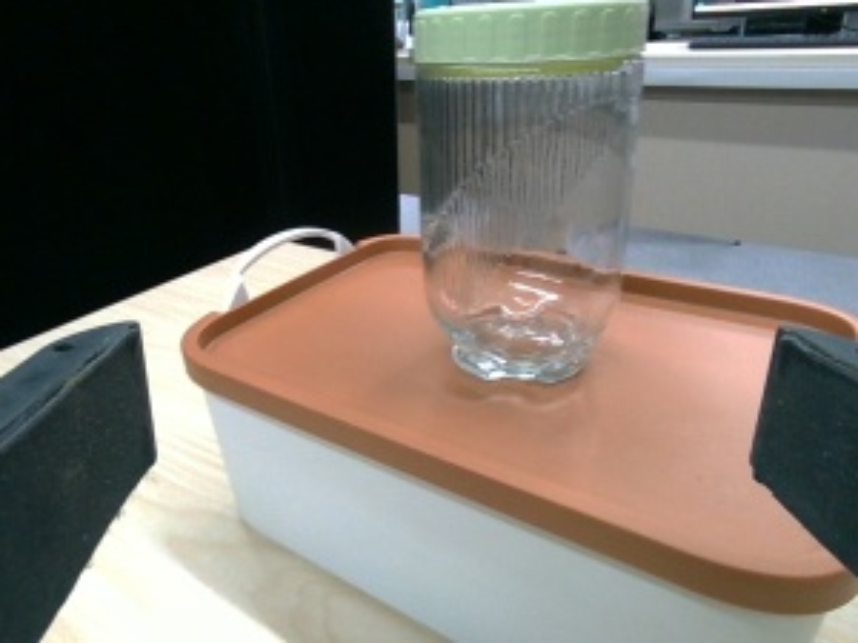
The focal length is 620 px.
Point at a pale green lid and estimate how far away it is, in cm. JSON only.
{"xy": [582, 30], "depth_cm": 18.4}
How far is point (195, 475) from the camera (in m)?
0.343
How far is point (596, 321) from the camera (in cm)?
23.5
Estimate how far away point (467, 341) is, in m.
0.242
